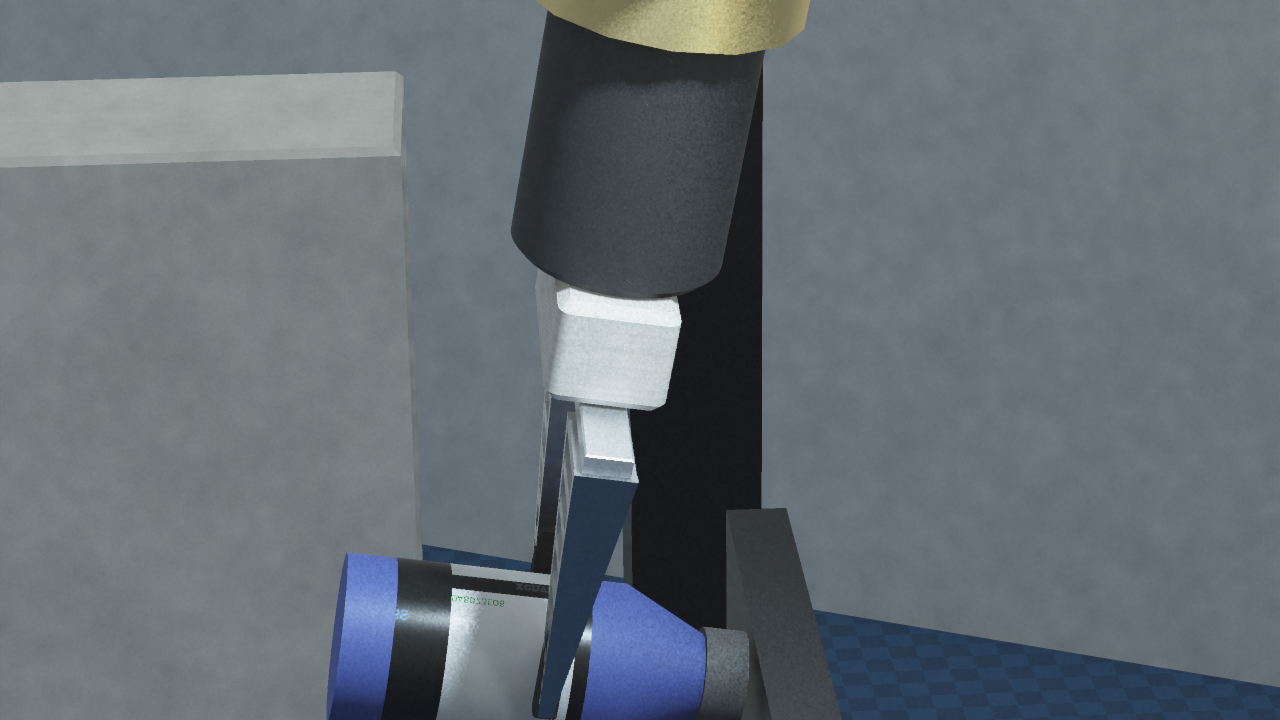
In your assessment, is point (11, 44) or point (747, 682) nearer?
point (747, 682)

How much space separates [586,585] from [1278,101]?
1935mm

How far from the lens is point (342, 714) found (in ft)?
3.022

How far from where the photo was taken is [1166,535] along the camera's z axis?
2881 mm

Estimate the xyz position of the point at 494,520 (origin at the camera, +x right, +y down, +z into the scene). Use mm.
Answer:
(-148, 163, 3165)

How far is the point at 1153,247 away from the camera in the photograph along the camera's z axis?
2.790 metres

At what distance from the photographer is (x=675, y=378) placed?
166.8 centimetres

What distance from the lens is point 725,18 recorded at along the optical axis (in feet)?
2.666

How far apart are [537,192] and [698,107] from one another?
0.176 feet

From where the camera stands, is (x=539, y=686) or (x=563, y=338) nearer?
(x=563, y=338)

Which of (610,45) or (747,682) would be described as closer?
(610,45)

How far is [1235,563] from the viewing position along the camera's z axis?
286.4 centimetres

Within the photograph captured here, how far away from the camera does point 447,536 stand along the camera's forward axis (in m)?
3.194

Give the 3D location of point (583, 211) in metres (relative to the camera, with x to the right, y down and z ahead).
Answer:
(-0.015, -0.040, 0.846)

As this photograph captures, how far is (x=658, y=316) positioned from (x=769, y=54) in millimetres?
2038

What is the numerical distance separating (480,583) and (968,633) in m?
2.111

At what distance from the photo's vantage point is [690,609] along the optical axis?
171.8 cm
